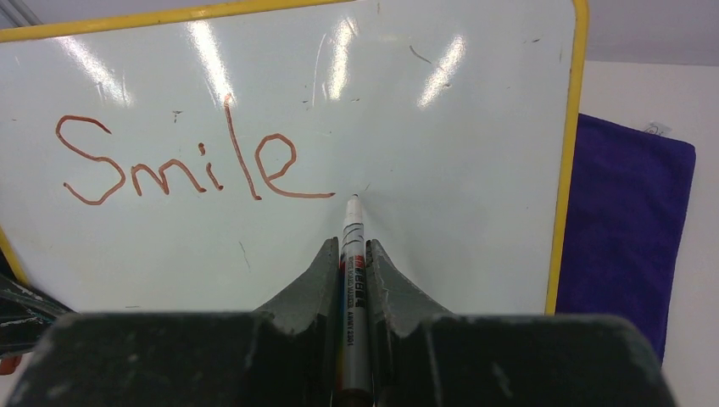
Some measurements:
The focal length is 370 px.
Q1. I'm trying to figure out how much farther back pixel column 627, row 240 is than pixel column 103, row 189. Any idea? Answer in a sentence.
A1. That's about 11.9 cm.

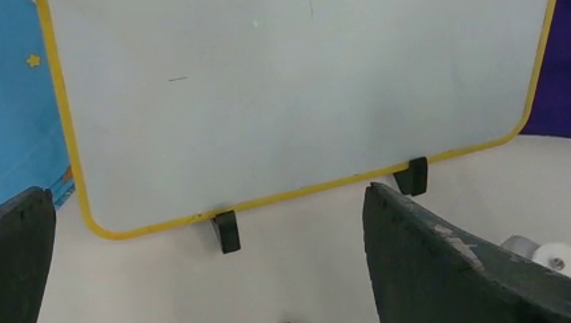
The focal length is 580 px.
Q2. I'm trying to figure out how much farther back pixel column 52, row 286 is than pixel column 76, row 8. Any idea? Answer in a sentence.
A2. That's about 8.8 cm.

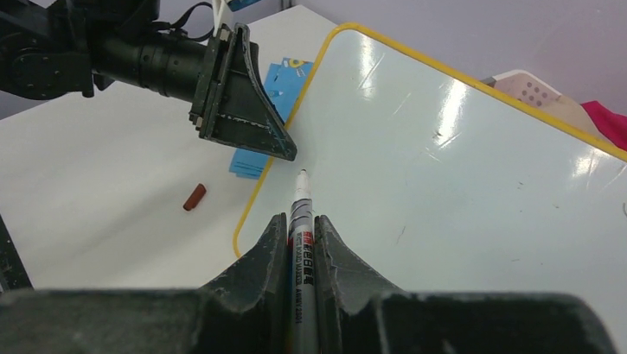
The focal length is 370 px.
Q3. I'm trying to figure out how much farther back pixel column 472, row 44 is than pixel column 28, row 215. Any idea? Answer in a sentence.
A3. That's about 16.1 cm.

